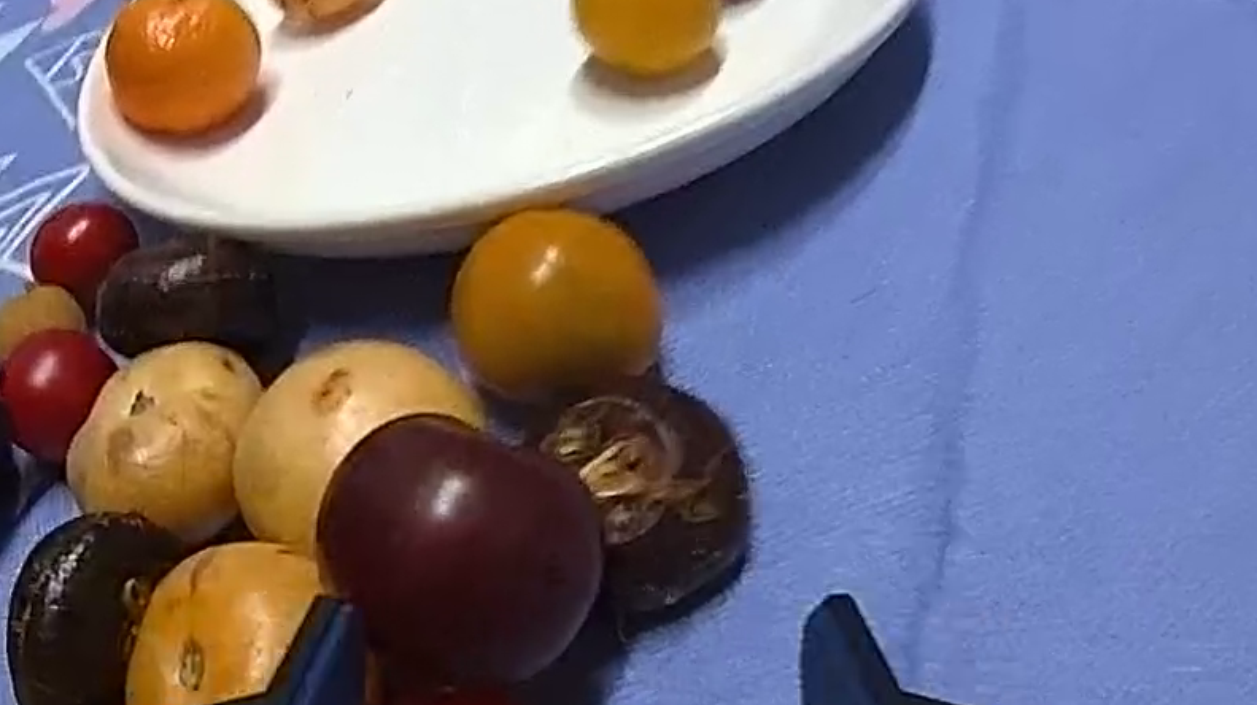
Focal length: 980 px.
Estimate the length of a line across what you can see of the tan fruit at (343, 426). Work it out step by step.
True span: about 4.3 cm
Endpoints: (238, 505), (434, 359)
Span in pixels = sqrt((434 - 238)^2 + (505 - 359)^2) = 244 px
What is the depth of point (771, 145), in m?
0.230
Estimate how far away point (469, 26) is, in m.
0.282
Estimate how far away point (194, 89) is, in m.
0.253
